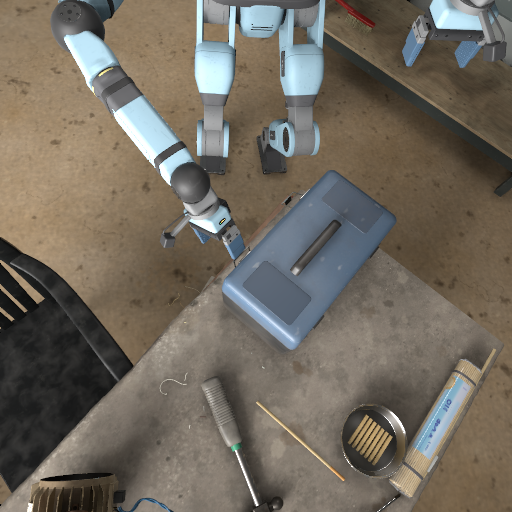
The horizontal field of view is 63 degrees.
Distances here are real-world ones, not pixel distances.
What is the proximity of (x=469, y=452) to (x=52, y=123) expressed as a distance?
94.47 inches

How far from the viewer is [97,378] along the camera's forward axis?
1.24 metres

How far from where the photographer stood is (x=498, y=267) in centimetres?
203.0

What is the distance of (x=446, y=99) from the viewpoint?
81.91 inches

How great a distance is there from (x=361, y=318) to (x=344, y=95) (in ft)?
5.55

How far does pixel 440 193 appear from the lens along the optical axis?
216.0 centimetres

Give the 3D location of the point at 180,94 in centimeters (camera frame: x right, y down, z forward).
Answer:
(-40.2, -86.1, 221.3)

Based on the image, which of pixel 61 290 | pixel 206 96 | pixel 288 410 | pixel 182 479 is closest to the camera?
pixel 182 479

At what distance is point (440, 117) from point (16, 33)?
7.513 ft

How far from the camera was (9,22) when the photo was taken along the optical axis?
226.8 cm

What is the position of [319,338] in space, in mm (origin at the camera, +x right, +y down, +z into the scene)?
(155, 202, 1016)

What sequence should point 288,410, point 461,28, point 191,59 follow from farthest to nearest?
1. point 191,59
2. point 288,410
3. point 461,28

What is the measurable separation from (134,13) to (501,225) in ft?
7.67

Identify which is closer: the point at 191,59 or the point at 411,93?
the point at 411,93

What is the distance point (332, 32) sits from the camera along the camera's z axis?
2.17 m

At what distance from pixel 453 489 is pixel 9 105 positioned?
2.64 metres

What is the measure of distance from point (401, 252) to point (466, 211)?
456 millimetres

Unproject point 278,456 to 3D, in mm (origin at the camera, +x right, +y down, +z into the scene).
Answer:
(49, 437, 906)

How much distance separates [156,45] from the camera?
91.55 inches

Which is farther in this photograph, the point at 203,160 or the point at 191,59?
the point at 191,59

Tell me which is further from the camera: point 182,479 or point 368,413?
point 368,413

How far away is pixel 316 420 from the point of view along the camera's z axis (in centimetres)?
94.3

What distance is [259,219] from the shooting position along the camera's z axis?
6.501ft
